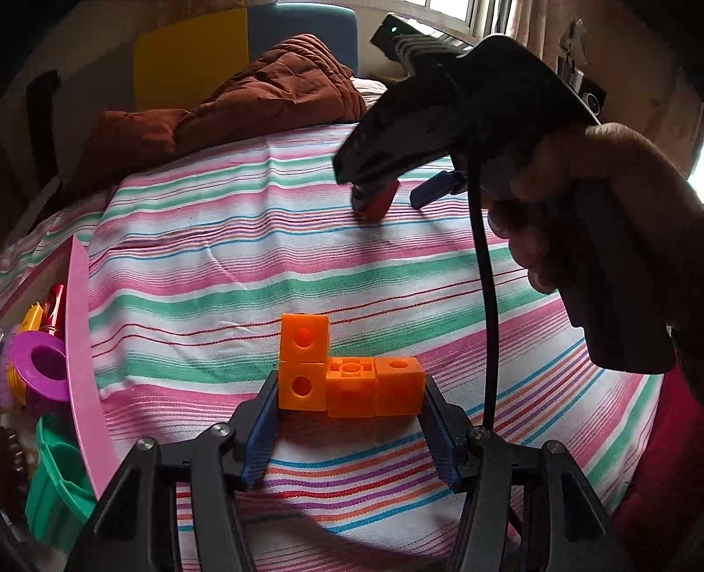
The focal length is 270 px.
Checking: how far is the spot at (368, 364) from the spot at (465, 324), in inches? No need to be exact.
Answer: ~3 in
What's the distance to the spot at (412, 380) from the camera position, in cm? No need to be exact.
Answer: ~10 cm
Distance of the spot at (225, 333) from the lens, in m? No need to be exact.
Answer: ~0.13 m
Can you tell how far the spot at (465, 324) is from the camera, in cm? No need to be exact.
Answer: ~15 cm
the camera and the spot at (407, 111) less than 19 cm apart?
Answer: yes
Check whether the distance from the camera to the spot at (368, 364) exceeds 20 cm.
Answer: no
